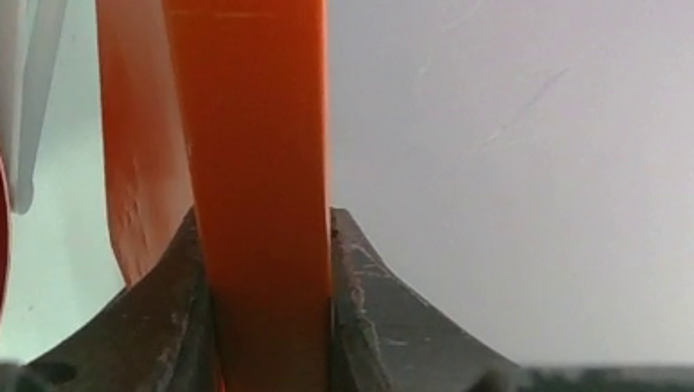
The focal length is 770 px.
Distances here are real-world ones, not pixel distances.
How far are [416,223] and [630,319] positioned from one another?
10.04 inches

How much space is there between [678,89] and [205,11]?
757 millimetres

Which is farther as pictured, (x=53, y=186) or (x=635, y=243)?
(x=635, y=243)

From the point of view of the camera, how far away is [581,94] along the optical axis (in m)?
0.786

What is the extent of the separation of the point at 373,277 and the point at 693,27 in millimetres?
716

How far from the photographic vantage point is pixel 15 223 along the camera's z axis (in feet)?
1.574

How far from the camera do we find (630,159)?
0.805 metres

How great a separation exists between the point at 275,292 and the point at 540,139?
2.463ft

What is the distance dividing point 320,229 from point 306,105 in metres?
0.018

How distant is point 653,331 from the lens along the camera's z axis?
2.936ft

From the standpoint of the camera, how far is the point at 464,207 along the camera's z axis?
889mm

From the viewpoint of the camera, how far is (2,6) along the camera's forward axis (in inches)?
16.69

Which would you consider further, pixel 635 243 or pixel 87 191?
pixel 635 243

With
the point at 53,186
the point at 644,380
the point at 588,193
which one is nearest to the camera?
the point at 644,380

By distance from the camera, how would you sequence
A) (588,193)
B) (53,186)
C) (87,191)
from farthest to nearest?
(588,193) > (87,191) > (53,186)

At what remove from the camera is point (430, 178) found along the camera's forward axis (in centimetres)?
88.5

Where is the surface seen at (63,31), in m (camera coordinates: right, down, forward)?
(-0.186, -0.107, 0.485)

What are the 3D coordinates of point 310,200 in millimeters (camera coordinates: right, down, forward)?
(-5, 0, 97)

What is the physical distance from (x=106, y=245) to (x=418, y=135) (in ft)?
1.293

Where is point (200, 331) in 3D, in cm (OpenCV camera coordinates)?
(-1.6, 1.5, 8.6)

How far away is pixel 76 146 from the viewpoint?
524 mm

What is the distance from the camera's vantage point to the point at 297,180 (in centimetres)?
9.5

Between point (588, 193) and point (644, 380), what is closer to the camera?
point (644, 380)
